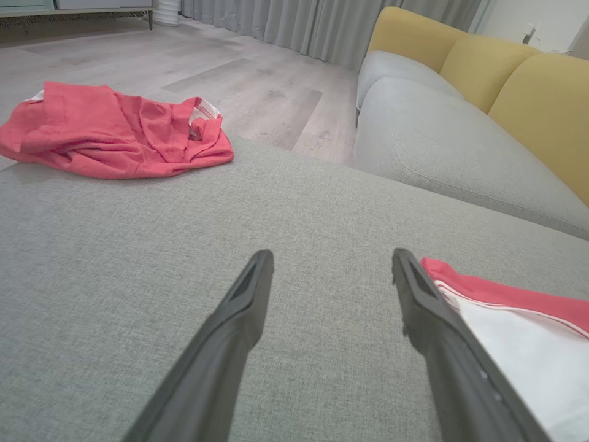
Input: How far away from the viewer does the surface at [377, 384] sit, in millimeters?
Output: approx. 184 mm
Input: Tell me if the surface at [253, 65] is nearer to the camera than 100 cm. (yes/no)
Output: no
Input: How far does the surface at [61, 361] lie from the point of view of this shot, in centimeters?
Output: approx. 17.4 cm
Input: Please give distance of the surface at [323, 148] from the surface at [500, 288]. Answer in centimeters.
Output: approx. 124.9 cm
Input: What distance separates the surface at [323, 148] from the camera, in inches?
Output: approx. 56.4 in
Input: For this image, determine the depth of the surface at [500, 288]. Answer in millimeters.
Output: approx. 254 mm
